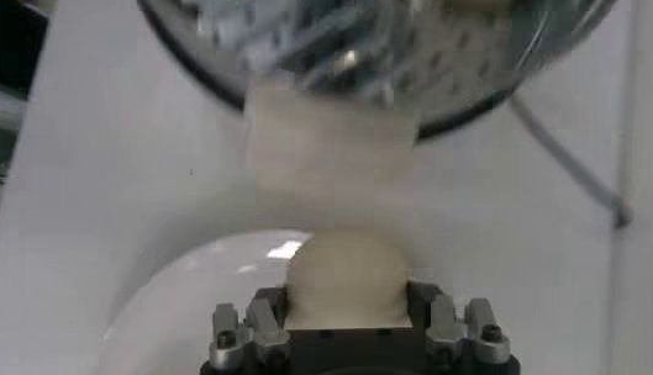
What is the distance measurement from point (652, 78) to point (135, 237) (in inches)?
22.75

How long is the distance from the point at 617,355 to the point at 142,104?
21.24 inches

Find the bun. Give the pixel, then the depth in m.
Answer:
[347, 275], 0.223 m

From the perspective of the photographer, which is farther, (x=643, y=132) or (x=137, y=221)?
(x=643, y=132)

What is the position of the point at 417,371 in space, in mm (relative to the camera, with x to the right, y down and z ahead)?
(30, 61, 132)

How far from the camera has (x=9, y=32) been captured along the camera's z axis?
31.42 inches

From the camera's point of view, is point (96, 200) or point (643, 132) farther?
point (643, 132)

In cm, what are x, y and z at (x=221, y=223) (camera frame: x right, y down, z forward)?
(-10.1, 3.5, 39.7)

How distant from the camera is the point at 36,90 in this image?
40.6 cm

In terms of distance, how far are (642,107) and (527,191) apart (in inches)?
6.71

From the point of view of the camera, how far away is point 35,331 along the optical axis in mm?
368

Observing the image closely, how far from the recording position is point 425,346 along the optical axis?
0.147m

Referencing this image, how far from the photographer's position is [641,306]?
40.7cm

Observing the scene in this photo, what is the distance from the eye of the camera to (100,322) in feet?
1.227

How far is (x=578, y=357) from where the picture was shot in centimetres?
39.6

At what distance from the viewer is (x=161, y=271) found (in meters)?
0.368

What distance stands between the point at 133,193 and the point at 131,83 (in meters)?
0.110

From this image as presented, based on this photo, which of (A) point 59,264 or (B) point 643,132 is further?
(B) point 643,132
